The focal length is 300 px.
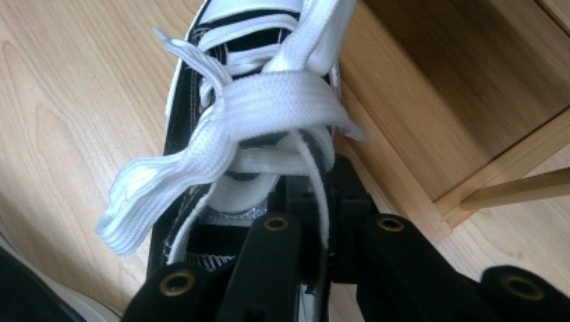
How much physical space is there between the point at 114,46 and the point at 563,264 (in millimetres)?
353

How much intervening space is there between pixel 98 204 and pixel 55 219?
0.027 meters

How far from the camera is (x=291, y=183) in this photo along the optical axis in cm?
9.4

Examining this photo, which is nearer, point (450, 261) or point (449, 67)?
point (450, 261)

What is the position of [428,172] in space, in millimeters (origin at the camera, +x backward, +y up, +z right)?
(-210, -8, 100)

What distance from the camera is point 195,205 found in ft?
0.316

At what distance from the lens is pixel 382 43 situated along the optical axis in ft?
0.770

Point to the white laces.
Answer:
(269, 106)

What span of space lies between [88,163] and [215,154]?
16.3cm

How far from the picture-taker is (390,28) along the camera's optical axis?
23.9 centimetres

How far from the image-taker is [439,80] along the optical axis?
22.9 cm

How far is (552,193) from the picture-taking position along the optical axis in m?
0.138

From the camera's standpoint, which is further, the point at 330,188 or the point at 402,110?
the point at 402,110

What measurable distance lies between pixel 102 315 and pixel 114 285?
0.088ft

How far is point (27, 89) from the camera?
21.3cm

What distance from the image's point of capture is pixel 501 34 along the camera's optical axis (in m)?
0.243

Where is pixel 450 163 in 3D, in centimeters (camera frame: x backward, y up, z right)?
(-21.2, -0.2, 11.7)

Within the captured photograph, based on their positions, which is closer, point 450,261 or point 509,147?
point 450,261
